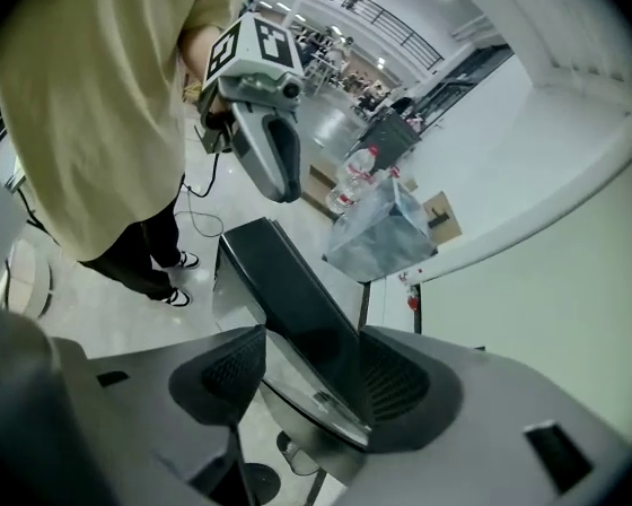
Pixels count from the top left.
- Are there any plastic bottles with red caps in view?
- Yes, there are.
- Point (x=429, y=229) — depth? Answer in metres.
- 1.22 m
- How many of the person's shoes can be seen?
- Two shoes.
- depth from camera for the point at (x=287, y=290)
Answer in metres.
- 0.10 m
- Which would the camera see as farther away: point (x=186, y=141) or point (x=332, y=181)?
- point (x=332, y=181)
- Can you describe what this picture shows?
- A gripper's two jaws hold a dark, box-like object in a bright indoor space, while a person in a pale yellow top stands nearby holding another gripper device with printed square markers.
